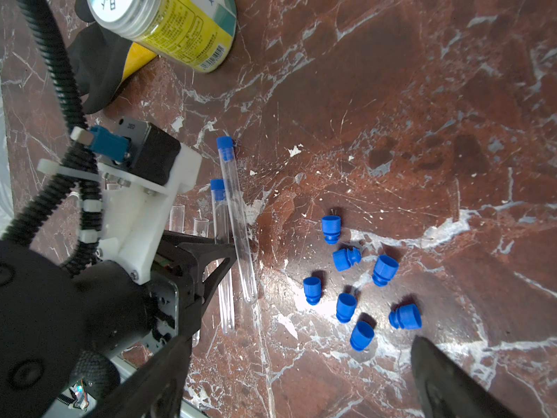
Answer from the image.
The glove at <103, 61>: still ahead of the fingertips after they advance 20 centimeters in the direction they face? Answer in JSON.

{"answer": true}

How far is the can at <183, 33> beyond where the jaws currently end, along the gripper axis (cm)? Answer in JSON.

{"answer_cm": 17.3}

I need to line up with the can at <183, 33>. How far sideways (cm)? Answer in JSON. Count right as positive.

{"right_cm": -9.6}

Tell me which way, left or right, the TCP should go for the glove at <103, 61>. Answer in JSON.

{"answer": "left"}

